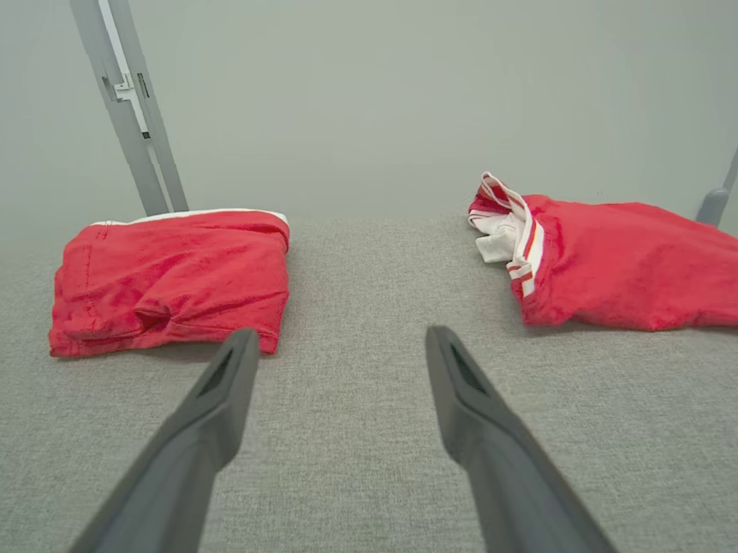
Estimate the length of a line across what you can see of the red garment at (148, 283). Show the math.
True size ≈ 15.8 cm
Endpoints: (55, 285), (287, 281)
Size in the image = √((287 - 55)² + (285 - 281)²) = 232 px
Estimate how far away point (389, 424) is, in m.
0.21
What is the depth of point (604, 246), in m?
0.28
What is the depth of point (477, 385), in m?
0.09
